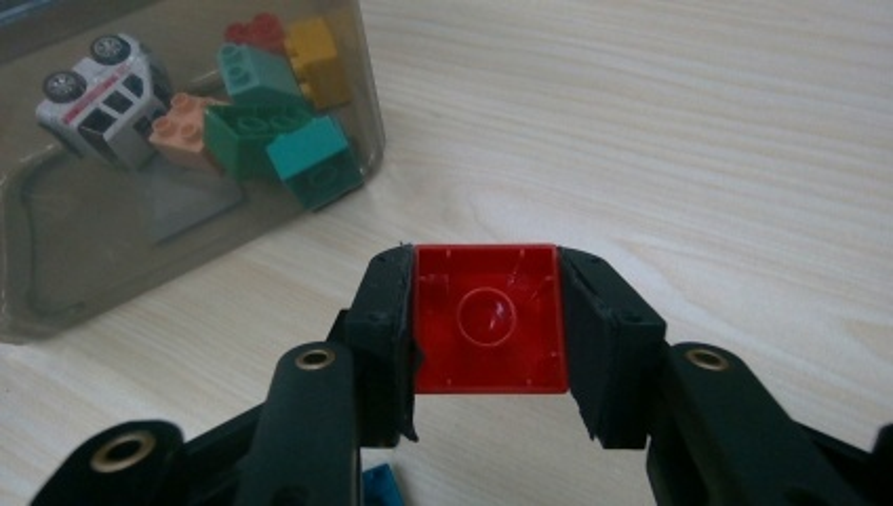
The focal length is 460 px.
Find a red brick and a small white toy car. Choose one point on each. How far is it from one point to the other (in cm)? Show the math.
Red brick: at (487, 319), depth ≈ 9.7 cm
Small white toy car: at (102, 91), depth ≈ 21.7 cm
Difference in the image plane ≈ 19.5 cm
Depth difference = 21.7 - 9.7 = 12.0 cm
Distance = √(difference in the image plane² + depth difference²) = √(19.5² + 12.0²) = 22.9 cm
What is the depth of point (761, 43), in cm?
24.3
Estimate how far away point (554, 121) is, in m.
0.23
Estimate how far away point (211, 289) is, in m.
0.21
